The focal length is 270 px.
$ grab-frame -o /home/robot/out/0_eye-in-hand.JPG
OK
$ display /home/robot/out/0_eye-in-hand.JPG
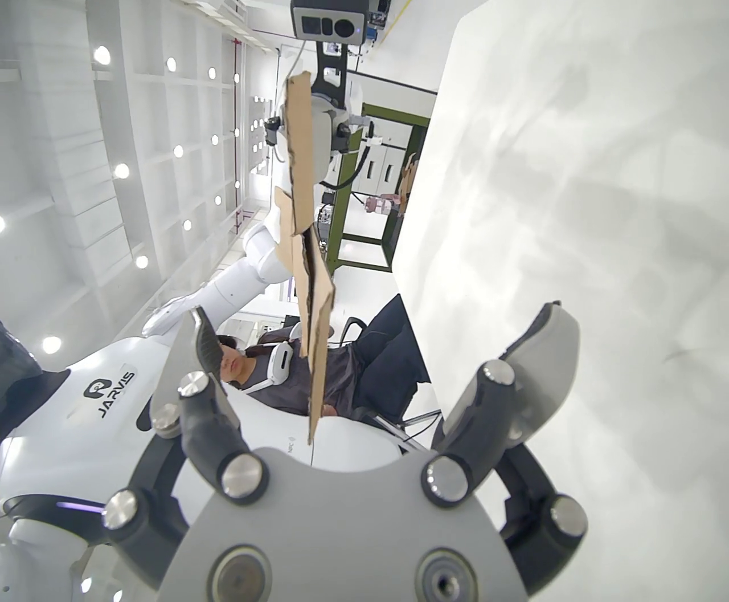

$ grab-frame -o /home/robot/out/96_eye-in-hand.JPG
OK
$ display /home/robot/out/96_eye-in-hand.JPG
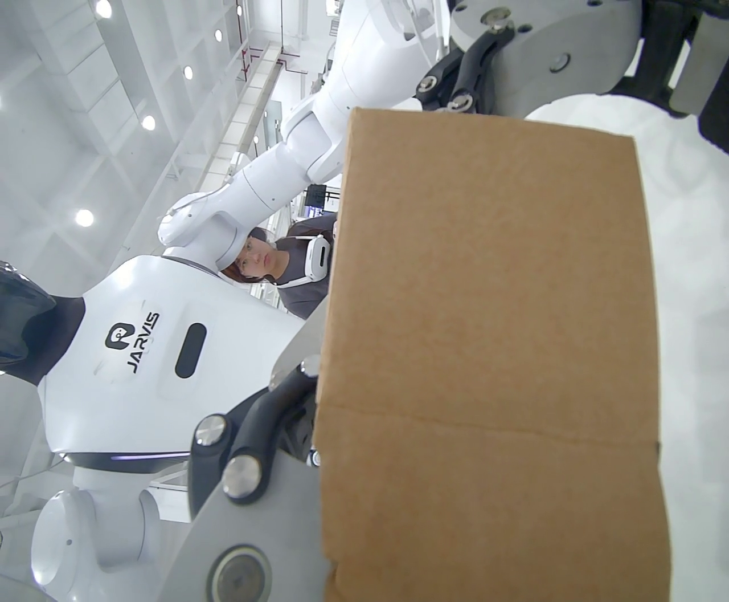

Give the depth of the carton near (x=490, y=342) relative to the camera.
5.5 cm
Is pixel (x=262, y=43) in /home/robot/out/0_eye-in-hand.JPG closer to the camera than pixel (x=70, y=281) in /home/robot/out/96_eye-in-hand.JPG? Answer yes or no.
no
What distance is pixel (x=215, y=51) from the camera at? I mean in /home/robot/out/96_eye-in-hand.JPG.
545.4 cm
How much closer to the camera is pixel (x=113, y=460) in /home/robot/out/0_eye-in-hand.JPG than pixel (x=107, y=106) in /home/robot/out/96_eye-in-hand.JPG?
335.6 cm
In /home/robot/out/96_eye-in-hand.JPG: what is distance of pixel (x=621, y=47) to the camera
8.9 cm
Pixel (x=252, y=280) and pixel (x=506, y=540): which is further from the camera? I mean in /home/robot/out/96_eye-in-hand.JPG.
pixel (x=252, y=280)
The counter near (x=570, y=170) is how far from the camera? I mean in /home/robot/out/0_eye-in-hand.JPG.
24.3 cm
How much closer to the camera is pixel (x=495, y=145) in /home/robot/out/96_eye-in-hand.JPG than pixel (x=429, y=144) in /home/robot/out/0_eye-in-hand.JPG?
55.0 cm
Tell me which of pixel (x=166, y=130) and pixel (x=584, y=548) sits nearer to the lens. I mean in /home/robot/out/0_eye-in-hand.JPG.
pixel (x=584, y=548)
